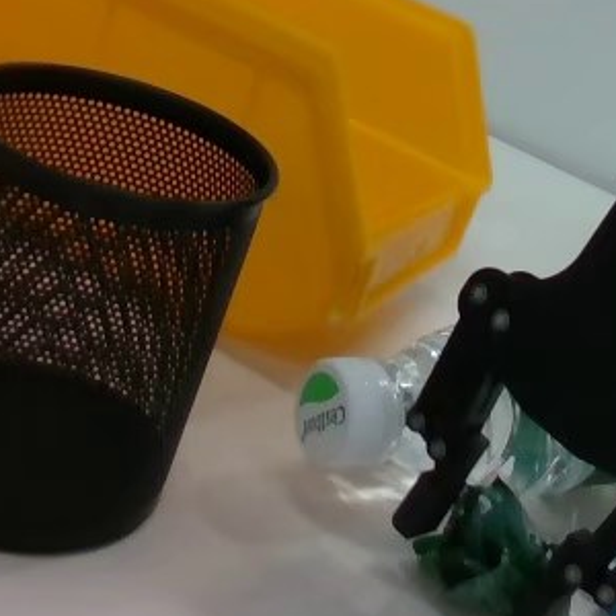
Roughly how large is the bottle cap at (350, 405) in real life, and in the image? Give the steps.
True size ≈ 3.2 cm
Edges: (350, 358), (350, 467)
Size in pixels = 467 - 358 = 109 px
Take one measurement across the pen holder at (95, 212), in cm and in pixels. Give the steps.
True size ≈ 12.8 cm
Edges: (14, 548), (128, 81)
Size in pixels = √((128 - 14)² + (548 - 81)²) = 481 px
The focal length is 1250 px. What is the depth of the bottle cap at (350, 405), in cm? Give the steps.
Depth = focal length · true size / size in pixels = 1250 · 3.2 / 109 = 36.7 cm
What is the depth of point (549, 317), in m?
0.329
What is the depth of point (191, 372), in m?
0.335
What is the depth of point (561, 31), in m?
0.846
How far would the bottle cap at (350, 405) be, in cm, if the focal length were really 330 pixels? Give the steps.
Depth = focal length · true size / size in pixels = 330 · 3.2 / 109 = 9.7 cm
